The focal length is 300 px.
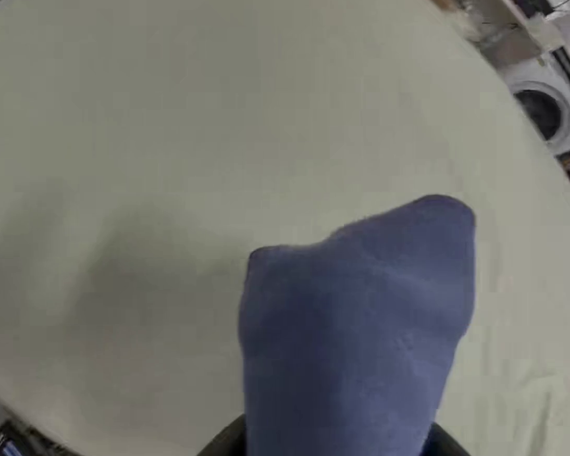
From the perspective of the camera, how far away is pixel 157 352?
0.176 m

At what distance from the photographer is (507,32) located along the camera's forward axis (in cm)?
100.0

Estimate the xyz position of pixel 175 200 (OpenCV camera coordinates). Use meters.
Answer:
(-0.080, -0.021, 0.209)

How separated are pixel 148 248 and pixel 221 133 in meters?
0.110

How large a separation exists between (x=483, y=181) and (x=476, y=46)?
1413mm

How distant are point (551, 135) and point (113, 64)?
183.2cm

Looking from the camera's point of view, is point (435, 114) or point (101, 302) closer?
point (101, 302)

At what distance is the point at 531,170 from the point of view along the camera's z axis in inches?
22.41

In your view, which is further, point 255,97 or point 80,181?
point 255,97

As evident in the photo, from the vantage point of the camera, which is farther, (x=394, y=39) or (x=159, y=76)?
(x=394, y=39)

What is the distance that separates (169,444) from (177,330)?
3.19 inches

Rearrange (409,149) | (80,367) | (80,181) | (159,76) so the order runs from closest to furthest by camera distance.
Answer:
(80,367) → (80,181) → (159,76) → (409,149)

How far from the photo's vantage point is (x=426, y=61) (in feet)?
1.481

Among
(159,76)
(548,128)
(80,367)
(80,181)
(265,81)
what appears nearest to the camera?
(80,367)

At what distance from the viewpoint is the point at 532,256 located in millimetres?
437

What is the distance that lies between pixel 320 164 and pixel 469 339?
0.274 meters

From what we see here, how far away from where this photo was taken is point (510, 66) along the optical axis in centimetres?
100.8

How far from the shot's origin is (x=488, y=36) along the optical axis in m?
1.136

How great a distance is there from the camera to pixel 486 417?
0.277m

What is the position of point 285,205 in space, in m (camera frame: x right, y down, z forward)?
(0.000, -0.019, 0.245)

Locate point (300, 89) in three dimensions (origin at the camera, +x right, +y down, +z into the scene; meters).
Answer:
(0.012, -0.145, 0.291)

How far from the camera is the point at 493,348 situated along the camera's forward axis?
31.2 centimetres

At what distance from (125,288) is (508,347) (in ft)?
1.580
